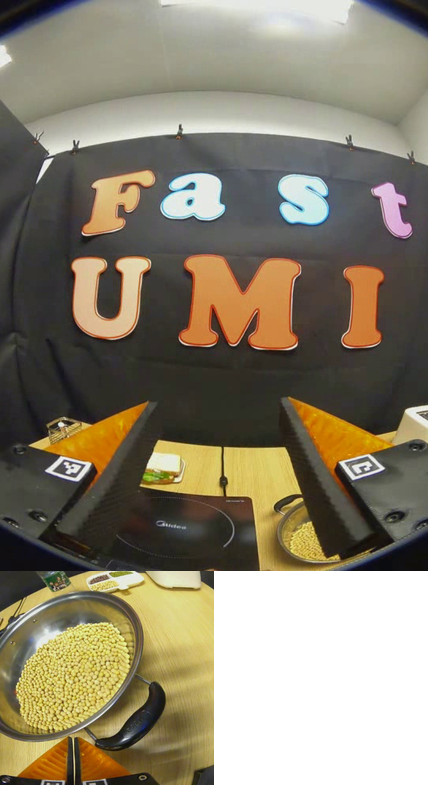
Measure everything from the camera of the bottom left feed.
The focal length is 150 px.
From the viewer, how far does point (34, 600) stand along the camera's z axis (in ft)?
1.51

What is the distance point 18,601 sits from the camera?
0.53m

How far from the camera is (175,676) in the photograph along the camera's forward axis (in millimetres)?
186

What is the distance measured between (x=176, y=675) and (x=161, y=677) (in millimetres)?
22

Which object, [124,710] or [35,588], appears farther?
[35,588]

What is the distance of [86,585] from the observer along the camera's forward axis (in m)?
0.39

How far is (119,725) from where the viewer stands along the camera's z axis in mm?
175

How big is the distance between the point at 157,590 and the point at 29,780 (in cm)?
41.0

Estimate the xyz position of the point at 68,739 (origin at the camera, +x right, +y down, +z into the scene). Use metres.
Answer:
(-0.033, 0.067, 0.127)

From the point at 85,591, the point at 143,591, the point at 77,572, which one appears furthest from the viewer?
the point at 77,572

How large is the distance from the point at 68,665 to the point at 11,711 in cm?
12.4

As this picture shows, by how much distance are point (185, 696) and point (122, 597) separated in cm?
27.3

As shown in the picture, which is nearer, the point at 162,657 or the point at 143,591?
the point at 162,657

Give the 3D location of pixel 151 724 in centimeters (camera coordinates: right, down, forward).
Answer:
(3.9, 4.2, 11.5)

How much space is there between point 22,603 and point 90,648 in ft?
1.74

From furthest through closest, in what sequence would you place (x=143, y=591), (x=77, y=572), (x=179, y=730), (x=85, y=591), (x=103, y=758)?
(x=77, y=572)
(x=143, y=591)
(x=85, y=591)
(x=179, y=730)
(x=103, y=758)

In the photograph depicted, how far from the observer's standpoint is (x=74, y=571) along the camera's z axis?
1.607 feet

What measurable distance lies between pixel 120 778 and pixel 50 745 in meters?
0.15

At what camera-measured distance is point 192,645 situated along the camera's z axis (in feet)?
0.65

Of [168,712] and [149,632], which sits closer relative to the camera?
[168,712]

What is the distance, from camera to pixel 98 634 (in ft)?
0.74

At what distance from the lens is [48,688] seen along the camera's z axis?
210 millimetres

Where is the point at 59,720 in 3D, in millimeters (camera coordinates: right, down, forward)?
(-60, 64, 180)
